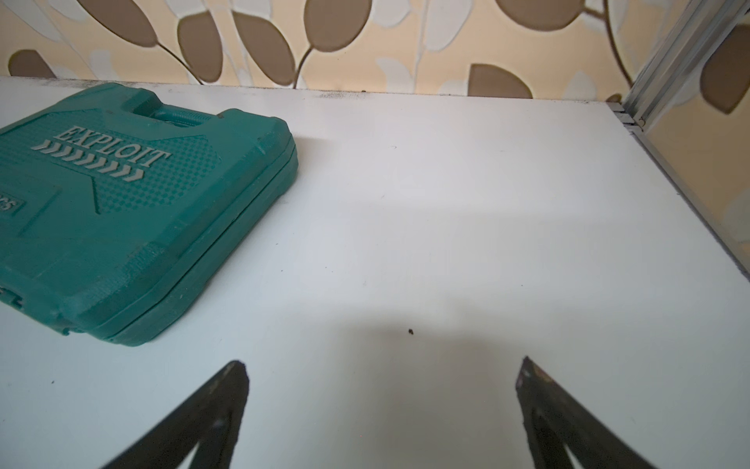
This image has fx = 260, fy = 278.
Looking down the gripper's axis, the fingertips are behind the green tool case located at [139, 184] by 117 mm.
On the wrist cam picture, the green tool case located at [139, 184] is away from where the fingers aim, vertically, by 31 mm up.
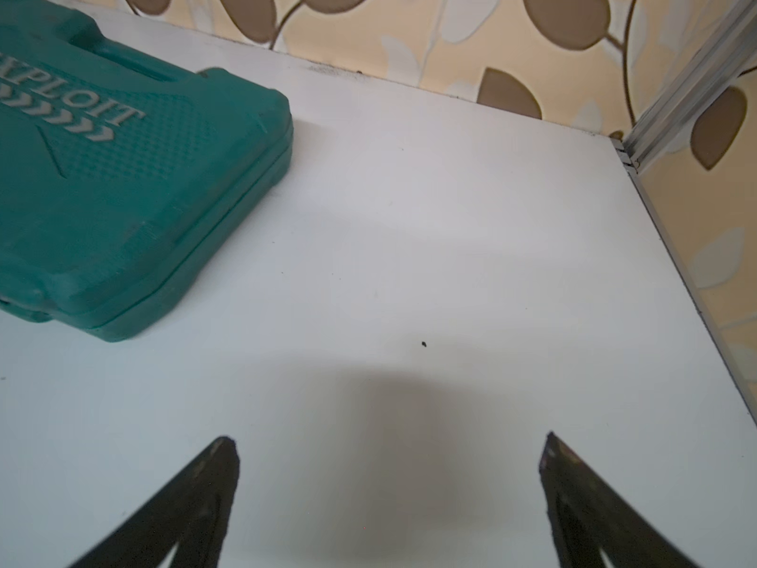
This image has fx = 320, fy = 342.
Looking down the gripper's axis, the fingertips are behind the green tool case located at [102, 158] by 124 mm.
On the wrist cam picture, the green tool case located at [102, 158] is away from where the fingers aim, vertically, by 64 mm up.
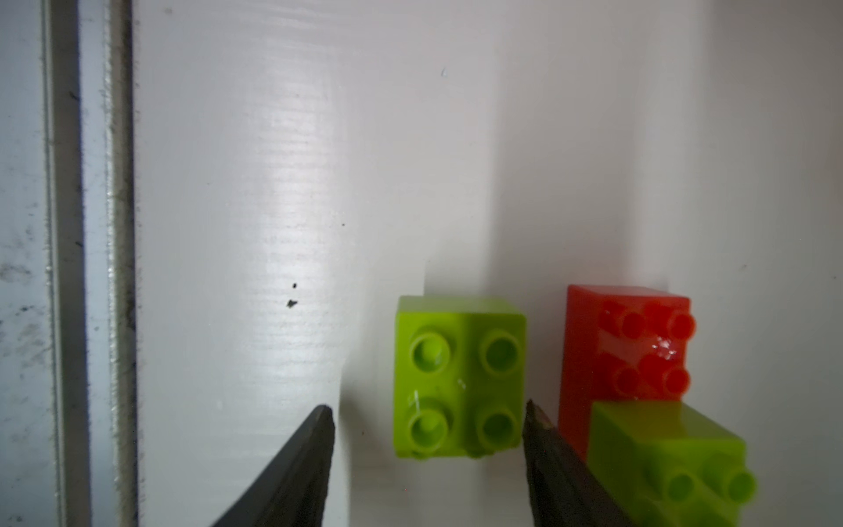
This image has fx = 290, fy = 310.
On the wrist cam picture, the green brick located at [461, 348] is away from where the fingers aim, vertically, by 33 mm up.
